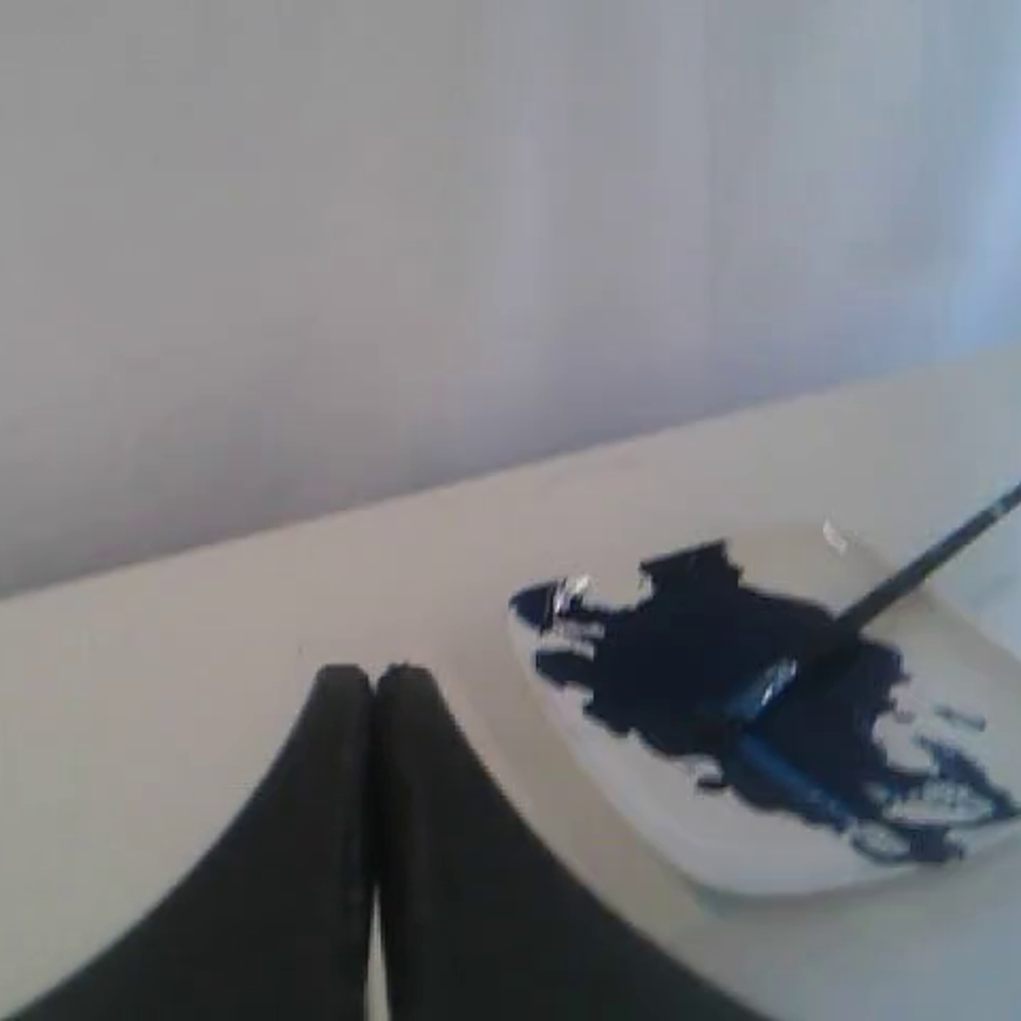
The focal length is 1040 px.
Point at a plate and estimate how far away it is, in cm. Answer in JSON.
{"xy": [683, 837], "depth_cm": 46.9}
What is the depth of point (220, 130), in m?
0.611
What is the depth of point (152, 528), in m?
0.747
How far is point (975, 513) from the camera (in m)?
0.679
